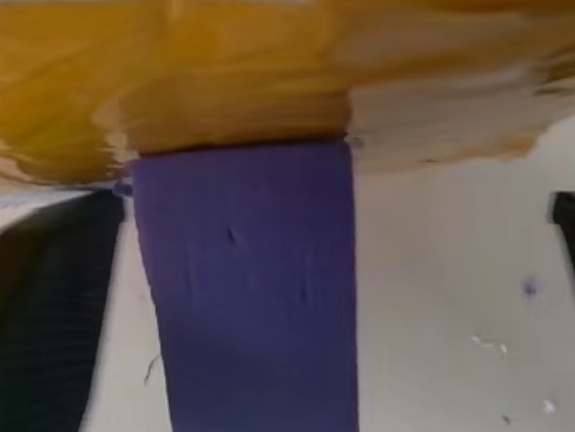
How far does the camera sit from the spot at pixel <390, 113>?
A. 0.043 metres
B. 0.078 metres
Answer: B
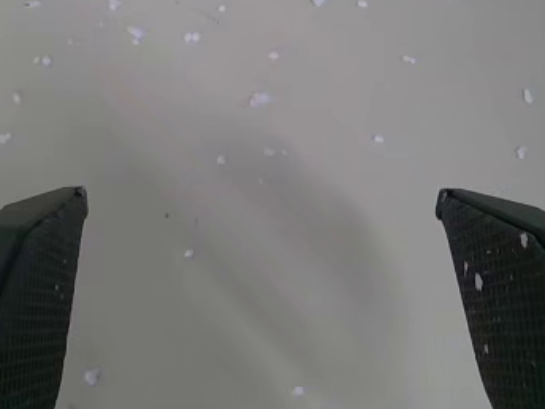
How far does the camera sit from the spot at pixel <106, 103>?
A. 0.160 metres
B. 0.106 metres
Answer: A
